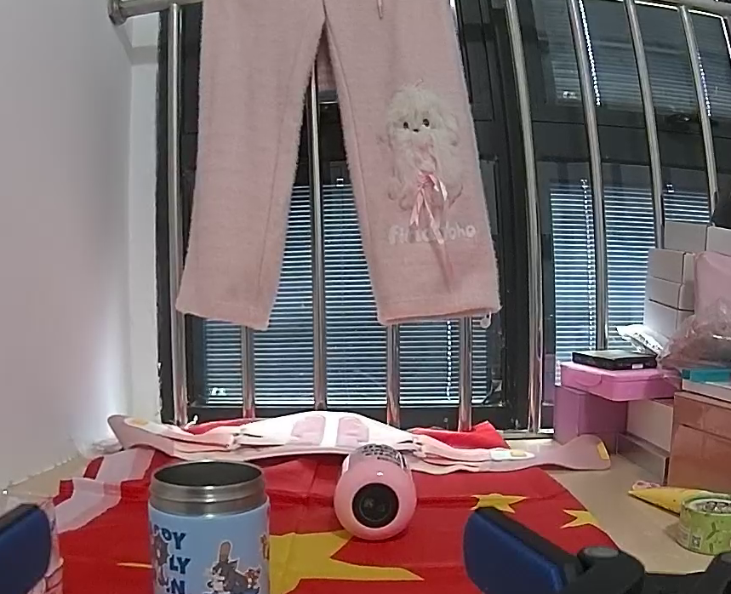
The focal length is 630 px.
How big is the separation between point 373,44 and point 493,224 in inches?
15.91

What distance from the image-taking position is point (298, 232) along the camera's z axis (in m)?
1.161

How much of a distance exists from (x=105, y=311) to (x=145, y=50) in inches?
23.17

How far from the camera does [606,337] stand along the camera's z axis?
1131mm

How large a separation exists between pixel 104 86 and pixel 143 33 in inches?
8.64

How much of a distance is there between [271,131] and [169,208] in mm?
259

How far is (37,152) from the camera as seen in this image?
86.7 centimetres

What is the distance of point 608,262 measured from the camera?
1160 mm

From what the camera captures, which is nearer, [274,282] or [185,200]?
[274,282]

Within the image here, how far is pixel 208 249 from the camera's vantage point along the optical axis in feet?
3.433

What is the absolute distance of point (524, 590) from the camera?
0.101 m

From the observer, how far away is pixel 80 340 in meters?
1.008

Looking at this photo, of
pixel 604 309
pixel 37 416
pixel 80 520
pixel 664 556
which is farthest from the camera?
pixel 604 309

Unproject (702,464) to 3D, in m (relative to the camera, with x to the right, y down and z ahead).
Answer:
(0.405, 0.182, 0.651)

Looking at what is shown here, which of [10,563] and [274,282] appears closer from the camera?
[10,563]

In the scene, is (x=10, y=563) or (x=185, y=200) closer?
(x=10, y=563)

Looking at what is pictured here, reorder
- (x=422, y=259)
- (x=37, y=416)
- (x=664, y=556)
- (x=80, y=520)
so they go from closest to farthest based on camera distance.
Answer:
(x=664, y=556) → (x=80, y=520) → (x=37, y=416) → (x=422, y=259)

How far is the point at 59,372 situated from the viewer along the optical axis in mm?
930

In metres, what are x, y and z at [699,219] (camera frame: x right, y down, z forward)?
(0.693, -0.170, 1.170)

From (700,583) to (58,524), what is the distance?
2.259ft

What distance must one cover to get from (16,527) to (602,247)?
1.156m

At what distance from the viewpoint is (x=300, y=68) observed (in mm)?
1089

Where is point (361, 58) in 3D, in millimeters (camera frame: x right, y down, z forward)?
(3, -432, 1090)
